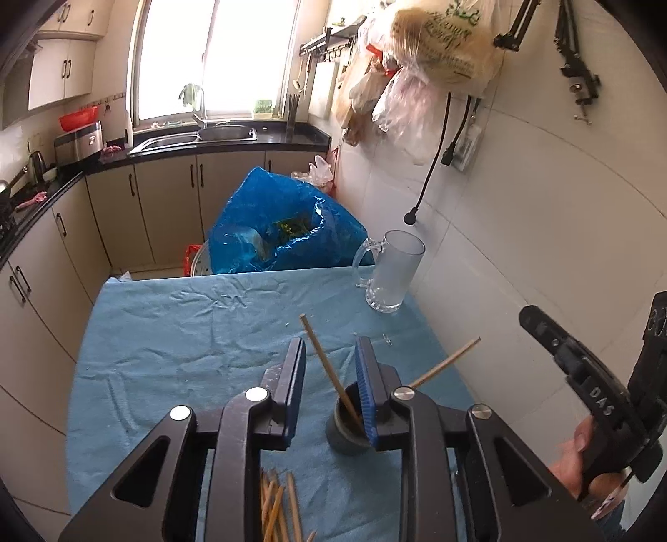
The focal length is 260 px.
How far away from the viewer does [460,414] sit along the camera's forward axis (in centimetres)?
6.7

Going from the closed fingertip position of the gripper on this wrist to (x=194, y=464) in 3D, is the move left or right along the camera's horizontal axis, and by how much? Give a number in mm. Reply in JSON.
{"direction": "left", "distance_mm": 40}

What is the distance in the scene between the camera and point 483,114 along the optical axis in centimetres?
39.4

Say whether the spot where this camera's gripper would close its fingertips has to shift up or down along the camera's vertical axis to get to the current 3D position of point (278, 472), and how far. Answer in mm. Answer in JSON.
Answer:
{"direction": "down", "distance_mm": 216}

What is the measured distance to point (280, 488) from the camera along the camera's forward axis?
239mm

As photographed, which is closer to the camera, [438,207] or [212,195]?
[438,207]

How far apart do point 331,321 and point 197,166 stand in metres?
1.136

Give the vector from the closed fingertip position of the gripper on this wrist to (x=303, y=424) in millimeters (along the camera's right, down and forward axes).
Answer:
(-39, 169, 189)

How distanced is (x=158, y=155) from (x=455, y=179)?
131.0 cm

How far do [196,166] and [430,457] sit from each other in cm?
141.3

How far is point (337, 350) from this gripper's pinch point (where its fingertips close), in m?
0.309

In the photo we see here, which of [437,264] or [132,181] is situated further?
[132,181]

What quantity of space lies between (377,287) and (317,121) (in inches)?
53.12

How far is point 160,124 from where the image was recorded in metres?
1.269

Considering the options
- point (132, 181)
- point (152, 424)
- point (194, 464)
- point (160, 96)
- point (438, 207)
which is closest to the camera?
point (194, 464)

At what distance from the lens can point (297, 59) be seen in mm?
1228

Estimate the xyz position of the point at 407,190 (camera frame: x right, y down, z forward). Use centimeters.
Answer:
(22.5, -26.3, 70.6)

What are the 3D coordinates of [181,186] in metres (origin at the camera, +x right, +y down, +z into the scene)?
(-0.796, -0.494, 1.127)

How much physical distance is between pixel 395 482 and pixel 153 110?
87.88 inches

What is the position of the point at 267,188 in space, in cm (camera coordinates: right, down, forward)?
(-18.2, -26.0, 68.5)

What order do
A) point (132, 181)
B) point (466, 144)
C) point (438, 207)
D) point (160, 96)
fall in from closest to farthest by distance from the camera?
point (466, 144) → point (438, 207) → point (132, 181) → point (160, 96)

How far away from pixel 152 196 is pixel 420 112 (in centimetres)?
132.6

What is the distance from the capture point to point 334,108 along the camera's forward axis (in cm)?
96.2

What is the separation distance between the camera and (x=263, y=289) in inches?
19.71

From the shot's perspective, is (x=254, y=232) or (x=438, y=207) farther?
(x=254, y=232)

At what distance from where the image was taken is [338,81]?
3.080ft

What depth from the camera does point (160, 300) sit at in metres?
0.423
